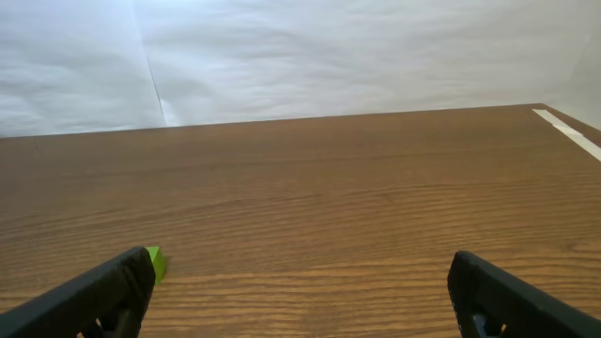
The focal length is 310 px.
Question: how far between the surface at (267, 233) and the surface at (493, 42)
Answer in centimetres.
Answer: Looks like 55.2 cm.

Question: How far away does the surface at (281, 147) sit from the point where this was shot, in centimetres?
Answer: It's 52.4 cm away.

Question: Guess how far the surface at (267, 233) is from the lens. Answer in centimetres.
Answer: Approximately 35.3 cm.

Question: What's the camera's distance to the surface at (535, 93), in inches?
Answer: Somewhere near 24.9 in.

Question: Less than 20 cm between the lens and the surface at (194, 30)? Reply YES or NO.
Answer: NO

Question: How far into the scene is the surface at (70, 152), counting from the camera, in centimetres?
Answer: That's 53.9 cm.

